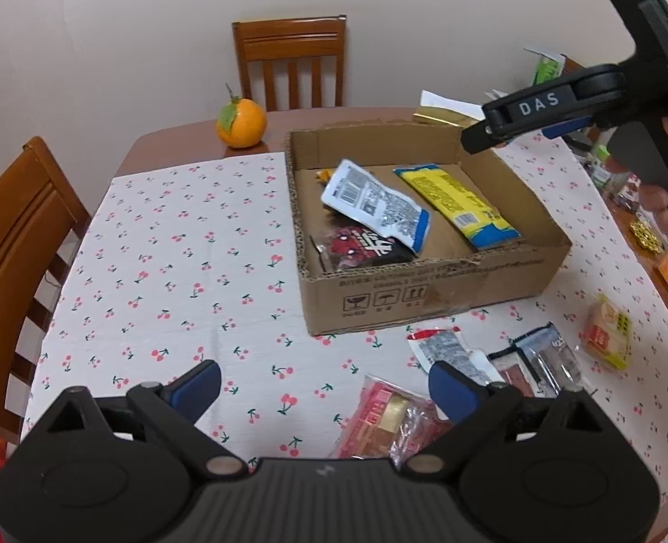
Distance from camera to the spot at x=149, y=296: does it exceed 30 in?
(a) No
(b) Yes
(a) No
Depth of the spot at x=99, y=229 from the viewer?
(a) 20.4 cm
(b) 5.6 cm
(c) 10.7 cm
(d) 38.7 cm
(d) 38.7 cm
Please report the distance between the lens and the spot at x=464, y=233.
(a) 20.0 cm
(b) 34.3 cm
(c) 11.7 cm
(b) 34.3 cm
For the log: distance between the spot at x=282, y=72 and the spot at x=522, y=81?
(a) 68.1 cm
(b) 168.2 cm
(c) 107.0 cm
(c) 107.0 cm
